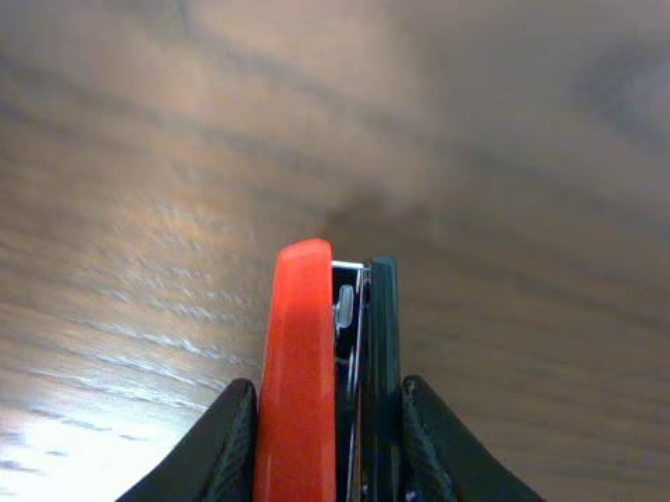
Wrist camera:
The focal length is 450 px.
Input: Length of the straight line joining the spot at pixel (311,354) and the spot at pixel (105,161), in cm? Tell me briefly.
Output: ~8.2 centimeters
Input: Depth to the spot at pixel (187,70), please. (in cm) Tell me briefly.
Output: It's about 12.6 centimeters away.
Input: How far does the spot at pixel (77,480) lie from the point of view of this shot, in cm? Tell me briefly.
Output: Approximately 10.9 centimeters.
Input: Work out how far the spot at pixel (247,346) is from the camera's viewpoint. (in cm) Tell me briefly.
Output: Roughly 11.7 centimeters.
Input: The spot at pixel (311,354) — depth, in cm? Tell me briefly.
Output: It's 8.2 centimeters away.
